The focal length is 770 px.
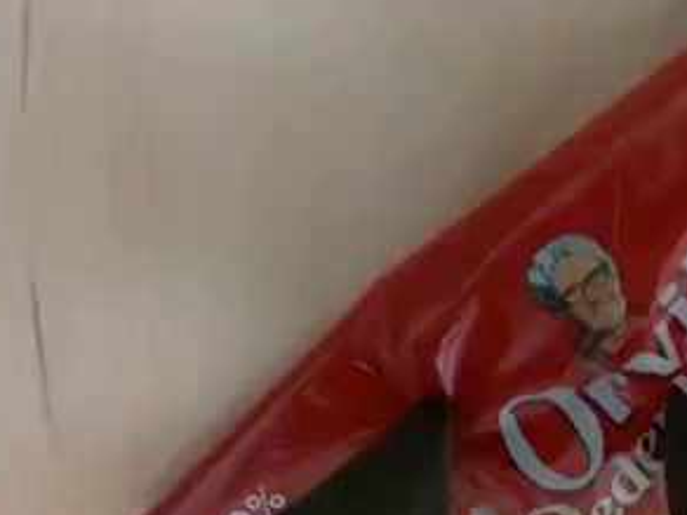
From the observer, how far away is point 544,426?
10.1 cm

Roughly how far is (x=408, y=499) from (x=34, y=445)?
0.078 m

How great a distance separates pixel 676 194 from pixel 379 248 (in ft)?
0.137

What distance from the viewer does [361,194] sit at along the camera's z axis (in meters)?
0.107

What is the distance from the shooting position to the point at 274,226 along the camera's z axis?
11.0 centimetres

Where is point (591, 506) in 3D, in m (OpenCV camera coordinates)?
(0.036, 0.036, 0.104)

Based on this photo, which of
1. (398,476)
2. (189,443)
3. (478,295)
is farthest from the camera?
(189,443)

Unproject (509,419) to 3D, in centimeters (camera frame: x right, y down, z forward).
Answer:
(2.3, 2.2, 10.2)

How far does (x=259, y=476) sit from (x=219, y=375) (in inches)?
0.66

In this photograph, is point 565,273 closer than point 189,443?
Yes

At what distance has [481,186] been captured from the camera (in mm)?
104

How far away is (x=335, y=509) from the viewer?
70mm

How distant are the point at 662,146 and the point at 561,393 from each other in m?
0.035

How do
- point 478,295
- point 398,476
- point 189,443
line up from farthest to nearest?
point 189,443, point 478,295, point 398,476

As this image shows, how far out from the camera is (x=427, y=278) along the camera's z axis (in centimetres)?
10.2

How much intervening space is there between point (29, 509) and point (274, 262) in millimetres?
63

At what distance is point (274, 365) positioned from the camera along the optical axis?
11.9 cm

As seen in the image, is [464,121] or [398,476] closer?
[398,476]

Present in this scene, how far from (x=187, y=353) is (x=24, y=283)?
2.4cm

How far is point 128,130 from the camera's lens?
105mm

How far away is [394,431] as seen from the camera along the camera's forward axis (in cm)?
9.1

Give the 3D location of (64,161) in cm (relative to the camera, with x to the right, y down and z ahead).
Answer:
(-3.5, -1.2, 10.7)
